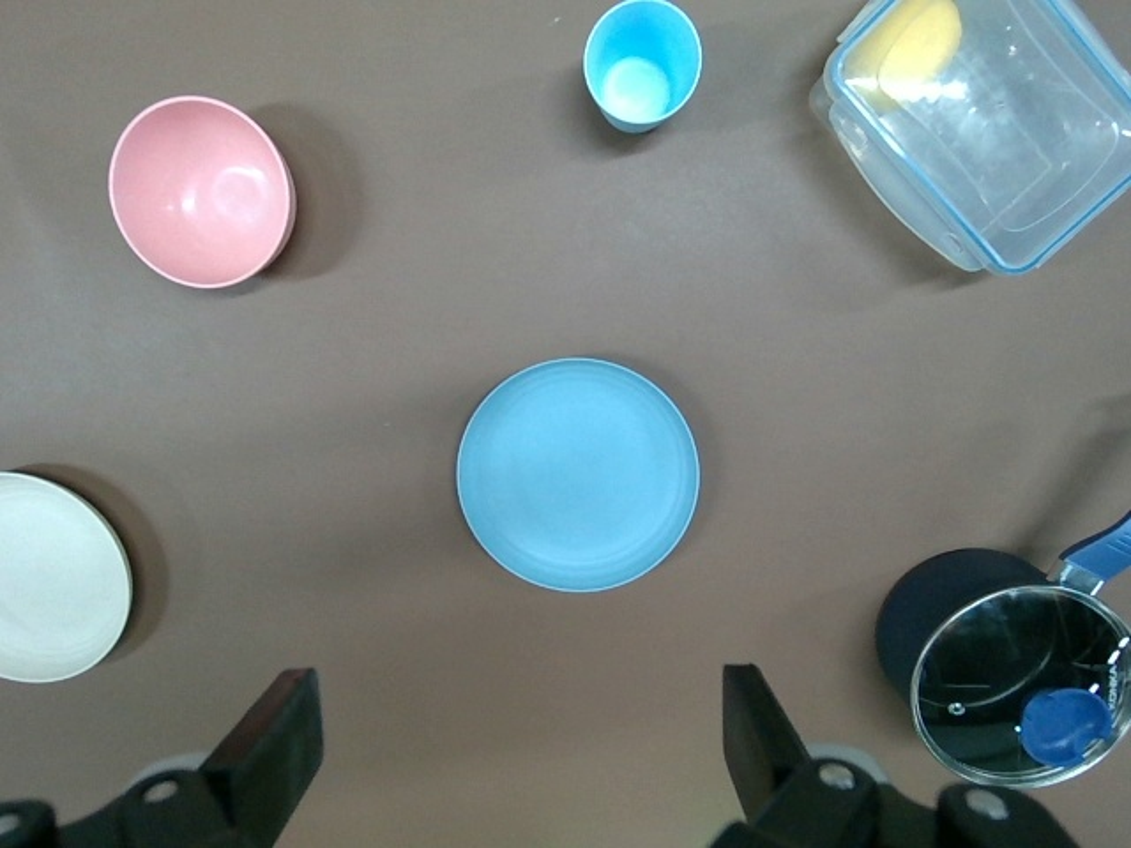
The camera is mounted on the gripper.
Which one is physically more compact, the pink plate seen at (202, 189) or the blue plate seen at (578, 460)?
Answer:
pink plate
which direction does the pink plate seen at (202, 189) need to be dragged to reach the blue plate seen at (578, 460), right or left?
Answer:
right
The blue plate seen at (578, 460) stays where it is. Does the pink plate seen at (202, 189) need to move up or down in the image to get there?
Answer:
down
